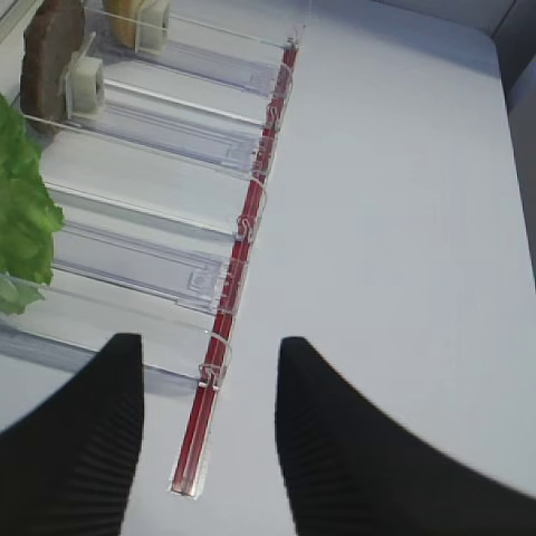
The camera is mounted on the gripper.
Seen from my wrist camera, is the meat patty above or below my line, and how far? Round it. Moving 0.05 m up aligns it.
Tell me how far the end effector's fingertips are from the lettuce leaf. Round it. Something like 0.18 m.
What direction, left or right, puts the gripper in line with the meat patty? Left, I think.
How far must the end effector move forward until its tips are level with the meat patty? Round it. The meat patty is 0.24 m ahead.
